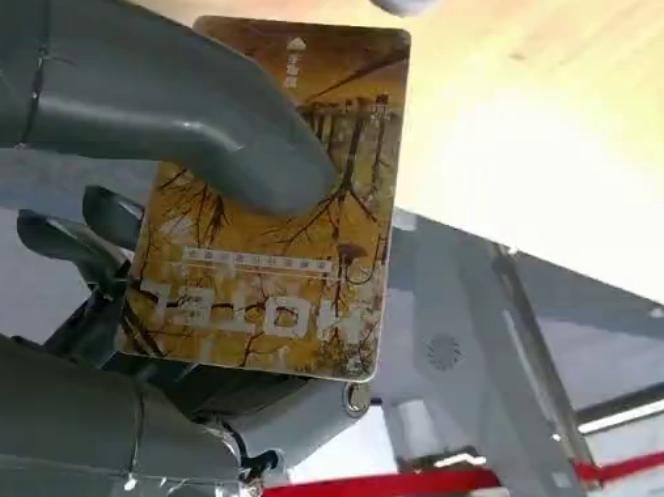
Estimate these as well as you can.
Prompt: camera to the pale wooden table at [601, 124] distance pls
(1) 43 cm (2) 23 cm
Response: (2)

Prompt: Work out which of the point at [660, 114] and the point at [464, 250] is closer to the camera.
(1) the point at [464, 250] (2) the point at [660, 114]
Response: (2)

Prompt: The point at [622, 188] and the point at [384, 191]: which one is nearer to the camera?
(1) the point at [622, 188] (2) the point at [384, 191]
Response: (2)

Prompt: Which is closer to the camera if you compare the point at [587, 182] and the point at [354, 98]?
(1) the point at [587, 182] (2) the point at [354, 98]
Response: (2)

Prompt: what is distance of the point at [497, 413] to the camera
(1) 125 cm (2) 269 cm
Response: (1)

